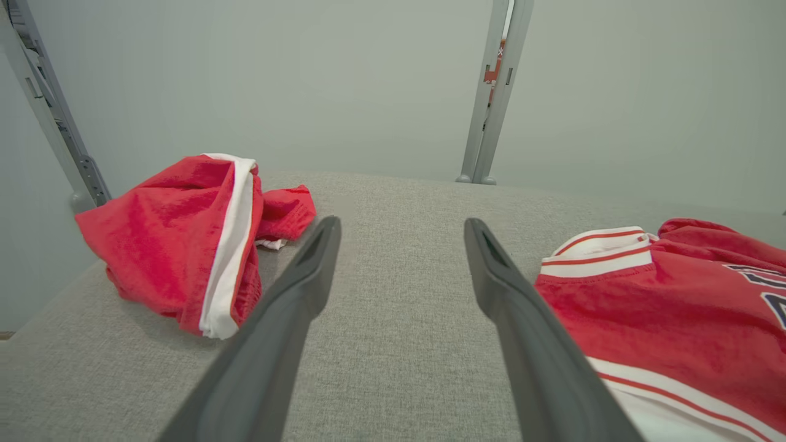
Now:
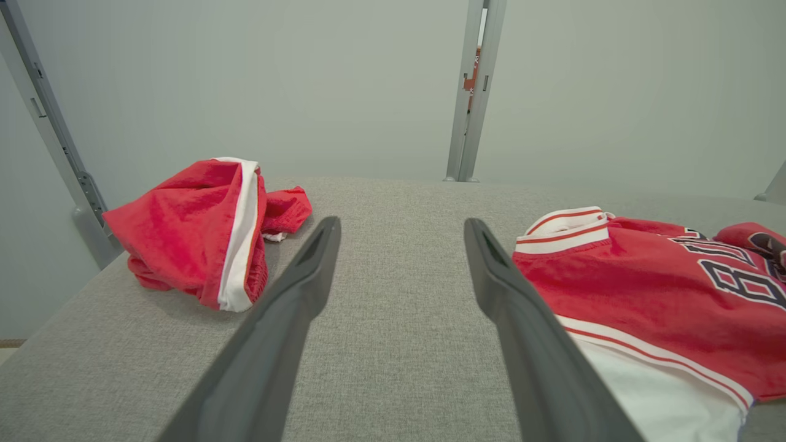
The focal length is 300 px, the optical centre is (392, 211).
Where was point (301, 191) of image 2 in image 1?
[305, 191]
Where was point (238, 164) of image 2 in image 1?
[231, 163]
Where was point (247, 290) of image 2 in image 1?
[234, 315]
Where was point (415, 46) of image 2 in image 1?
[435, 33]
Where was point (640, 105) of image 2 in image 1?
[675, 107]
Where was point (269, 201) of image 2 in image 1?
[267, 204]
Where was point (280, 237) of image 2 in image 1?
[279, 244]
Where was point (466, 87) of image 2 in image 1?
[488, 79]
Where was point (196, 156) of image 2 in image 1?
[200, 143]
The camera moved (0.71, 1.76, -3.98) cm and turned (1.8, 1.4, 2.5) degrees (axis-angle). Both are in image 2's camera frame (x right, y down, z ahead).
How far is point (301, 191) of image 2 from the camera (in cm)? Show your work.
Match in image 1: (305, 191)
Lens distortion: small
Corrected for the turn = (305, 191) rotated by (-1.8, -1.4, -2.5) degrees = (297, 204)
Shift in y = 204 - 191 = 13 px
Pixels from centre = 204 - 211 = -7 px
Depth = (focal length × move down - pixels from centre × move ahead) / shift = (300 × 1.76 - (-7) × (-3.98)) / 13 = (528 - 27.86) / 13 = 500.14 / 13 = 38.5 cm
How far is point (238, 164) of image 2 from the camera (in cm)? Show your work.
Match in image 1: (231, 163)
Lens distortion: small
Corrected for the turn = (231, 163) rotated by (-1.8, -1.4, -2.5) degrees = (220, 179)
Shift in x = 220 - 238 = -18 px
Pixels from centre = 220 - 392 = -172 px
Depth = (focal length × move right - pixels from centre × move ahead) / shift = (300 × 0.71 - (-172) × (-3.98)) / (-18) = (213 - 684.56) / (-18) = -471.56 / (-18) = 26.2 cm
